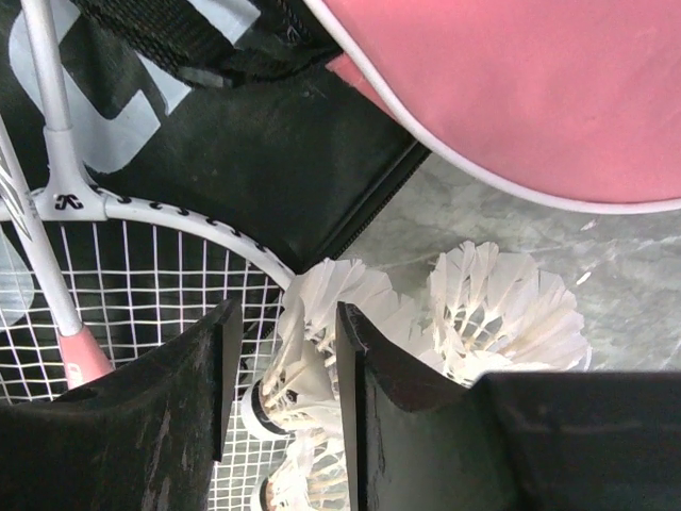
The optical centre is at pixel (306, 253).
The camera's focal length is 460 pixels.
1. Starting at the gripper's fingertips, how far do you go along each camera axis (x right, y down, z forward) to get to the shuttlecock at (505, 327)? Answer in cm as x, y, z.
(8.8, 1.2, 4.0)
